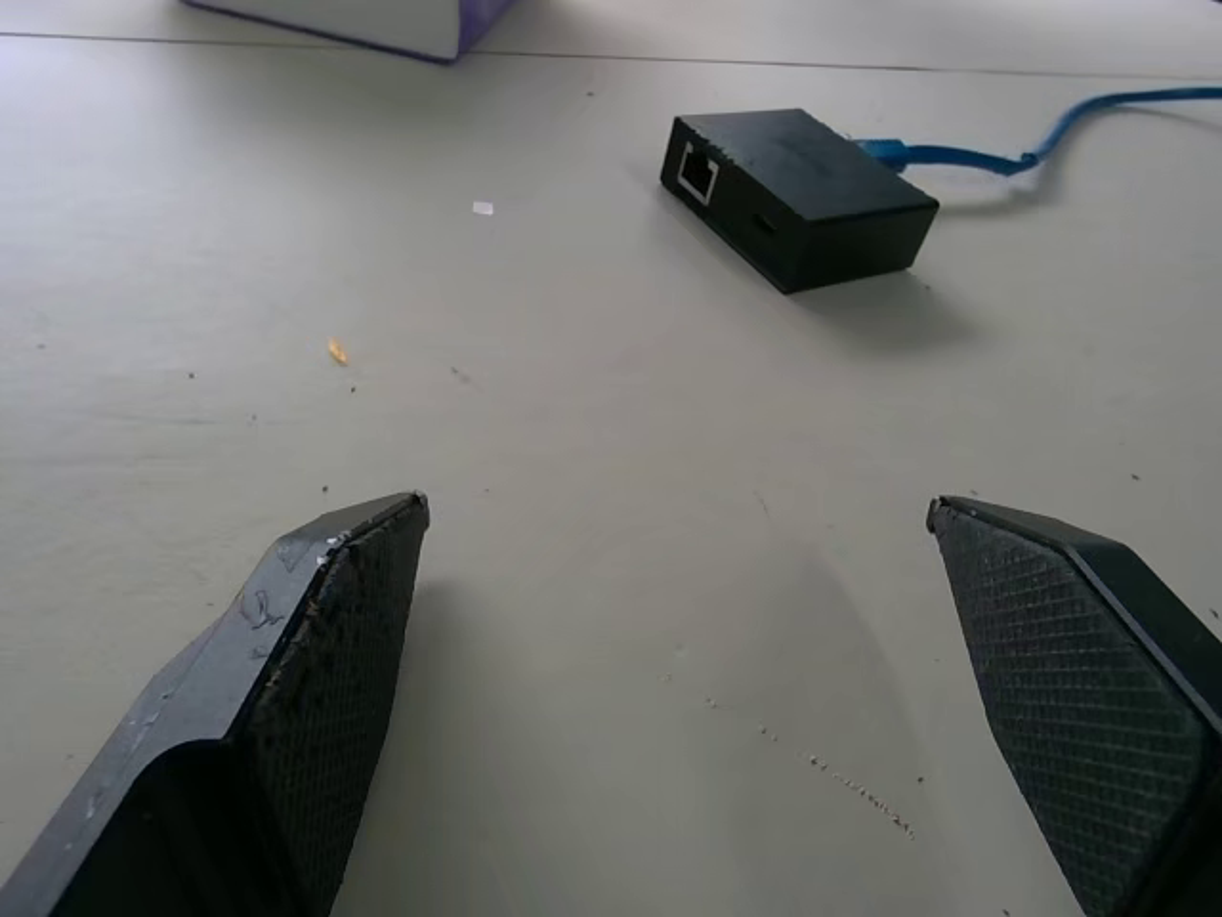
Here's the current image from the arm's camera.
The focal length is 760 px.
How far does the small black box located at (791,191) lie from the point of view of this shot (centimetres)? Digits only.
18.1
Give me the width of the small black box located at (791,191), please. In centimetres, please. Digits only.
7.0
